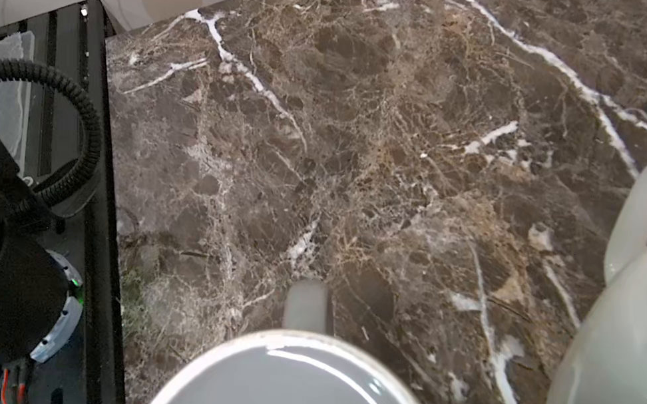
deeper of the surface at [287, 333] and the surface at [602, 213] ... The surface at [602, 213].
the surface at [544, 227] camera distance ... 0.250 meters.
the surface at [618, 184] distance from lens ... 0.264 meters.
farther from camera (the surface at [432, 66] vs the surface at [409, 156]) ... The surface at [432, 66].
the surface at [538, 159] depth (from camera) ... 0.278 meters.
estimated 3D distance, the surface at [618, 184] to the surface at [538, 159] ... 0.042 meters.
